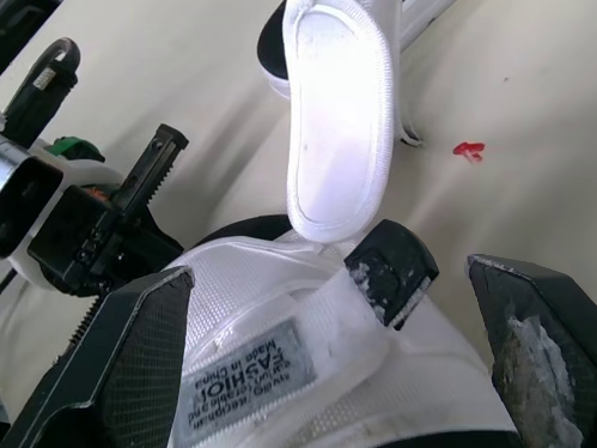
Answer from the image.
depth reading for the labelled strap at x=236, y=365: 5 inches
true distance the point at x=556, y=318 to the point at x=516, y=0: 8 inches
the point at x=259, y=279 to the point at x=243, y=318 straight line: 1 inch
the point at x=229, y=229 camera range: 9 inches
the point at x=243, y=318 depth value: 5 inches
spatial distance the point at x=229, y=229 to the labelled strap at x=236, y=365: 4 inches
